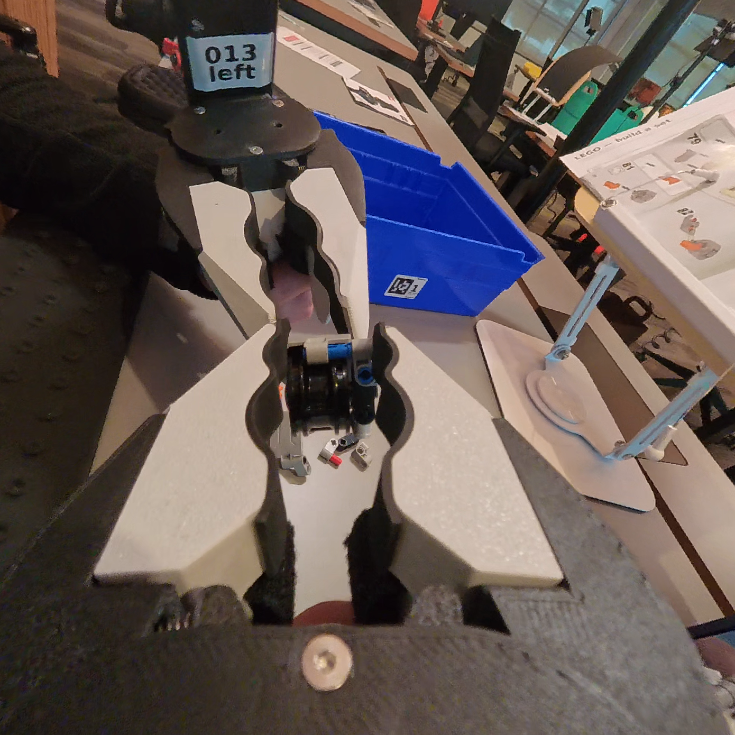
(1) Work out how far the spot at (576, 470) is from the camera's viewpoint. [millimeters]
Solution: Approx. 425 millimeters
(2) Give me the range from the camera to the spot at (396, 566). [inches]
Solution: Approx. 3.1 inches
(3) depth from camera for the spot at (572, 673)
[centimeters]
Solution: Approx. 5.1 centimeters
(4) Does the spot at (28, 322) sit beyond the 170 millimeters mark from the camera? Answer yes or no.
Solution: Yes
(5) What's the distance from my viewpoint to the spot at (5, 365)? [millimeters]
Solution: Approx. 221 millimeters
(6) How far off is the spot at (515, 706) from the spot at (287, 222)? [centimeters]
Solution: Approx. 19.4 centimeters
